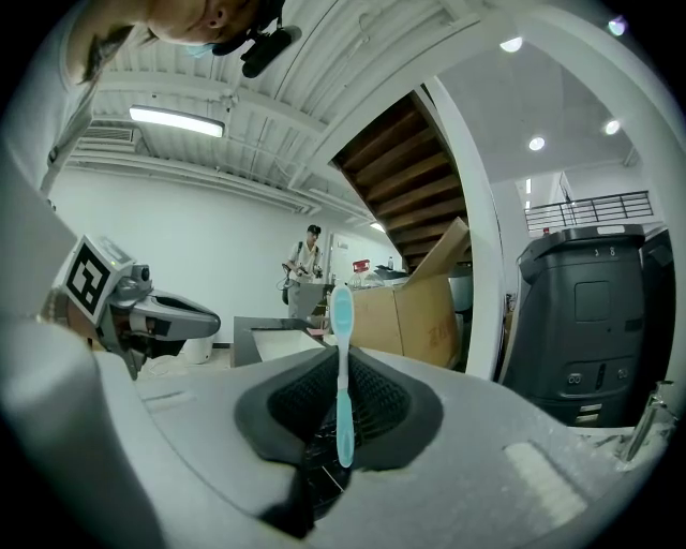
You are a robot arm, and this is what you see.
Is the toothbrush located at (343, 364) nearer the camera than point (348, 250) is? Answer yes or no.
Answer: Yes
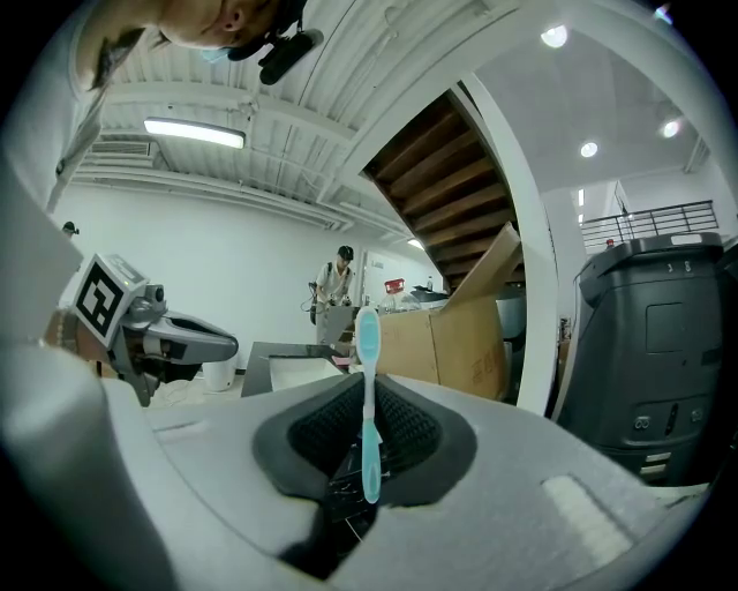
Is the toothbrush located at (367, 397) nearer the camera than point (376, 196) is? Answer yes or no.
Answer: Yes
